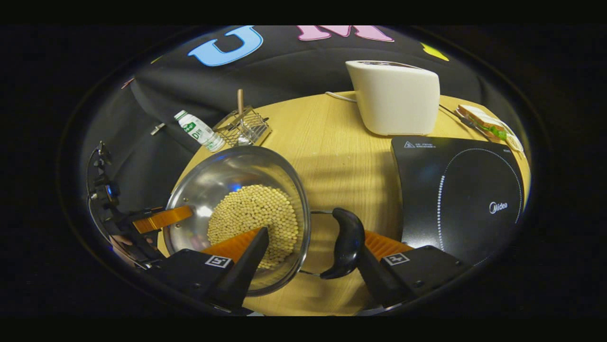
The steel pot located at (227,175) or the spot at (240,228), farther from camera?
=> the steel pot located at (227,175)
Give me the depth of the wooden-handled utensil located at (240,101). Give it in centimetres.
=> 23.1 centimetres
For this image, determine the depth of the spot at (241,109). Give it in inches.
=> 9.6 inches
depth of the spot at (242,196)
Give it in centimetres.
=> 21.0 centimetres
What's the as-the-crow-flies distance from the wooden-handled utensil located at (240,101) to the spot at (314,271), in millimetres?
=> 358 millimetres
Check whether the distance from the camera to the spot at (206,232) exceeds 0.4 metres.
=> no
